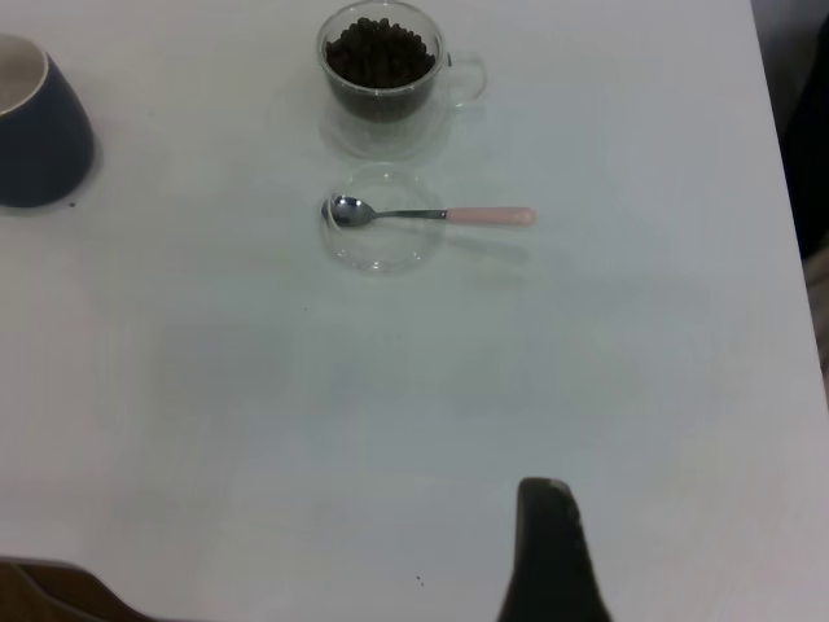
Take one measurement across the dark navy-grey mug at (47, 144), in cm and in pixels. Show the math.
Actual size ≈ 10.2 cm
Endpoints: (47, 55), (47, 202)
Size in pixels = 202 - 55 = 147 px
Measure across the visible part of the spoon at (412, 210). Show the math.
Actual size ≈ 14.9 cm
Endpoints: (323, 210), (534, 210)
Size in pixels = 534 - 323 = 211 px
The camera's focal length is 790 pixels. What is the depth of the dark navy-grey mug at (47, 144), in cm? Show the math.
Distance = focal length × actual size / size in pixels = 790 × 10.2 / 147 = 54.8 cm
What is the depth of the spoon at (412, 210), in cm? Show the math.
Distance = focal length × actual size / size in pixels = 790 × 14.9 / 211 = 55.8 cm
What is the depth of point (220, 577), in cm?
43.9
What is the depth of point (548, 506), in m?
0.112
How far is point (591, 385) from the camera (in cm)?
49.9
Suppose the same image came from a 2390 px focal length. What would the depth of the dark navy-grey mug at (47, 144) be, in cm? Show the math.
Distance = focal length × actual size / size in pixels = 2390 × 10.2 / 147 = 165.8 cm
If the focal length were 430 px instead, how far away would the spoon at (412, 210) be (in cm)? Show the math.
Distance = focal length × actual size / size in pixels = 430 × 14.9 / 211 = 30.4 cm
